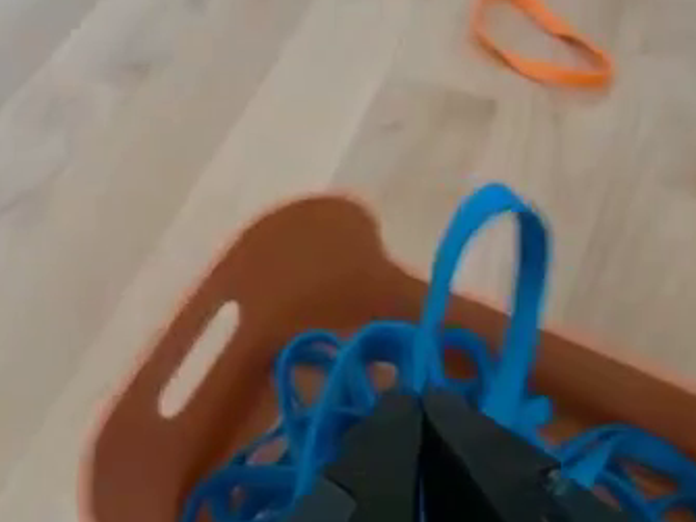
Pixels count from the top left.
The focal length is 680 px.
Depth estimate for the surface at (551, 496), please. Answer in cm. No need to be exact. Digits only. 7
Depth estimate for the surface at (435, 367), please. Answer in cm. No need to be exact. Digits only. 18
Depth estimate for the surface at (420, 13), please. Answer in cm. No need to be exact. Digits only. 30
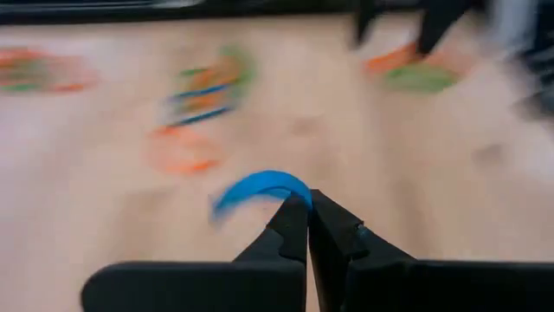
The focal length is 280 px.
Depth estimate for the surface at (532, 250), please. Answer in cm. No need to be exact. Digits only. 20
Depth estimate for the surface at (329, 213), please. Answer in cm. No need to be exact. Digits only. 8
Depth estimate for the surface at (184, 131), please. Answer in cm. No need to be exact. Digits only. 28
